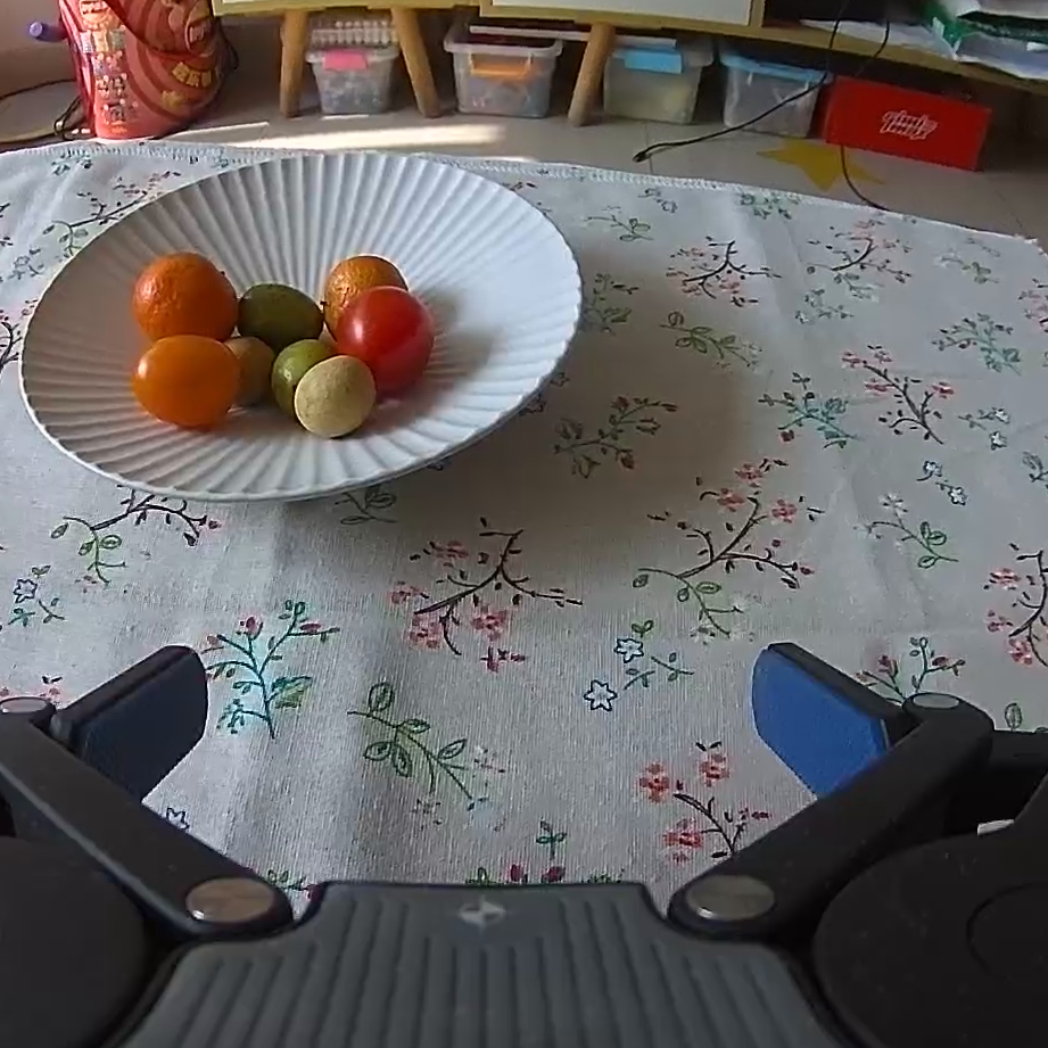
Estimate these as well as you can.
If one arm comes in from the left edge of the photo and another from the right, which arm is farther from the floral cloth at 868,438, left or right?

Left

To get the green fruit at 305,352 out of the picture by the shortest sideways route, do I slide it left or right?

Left

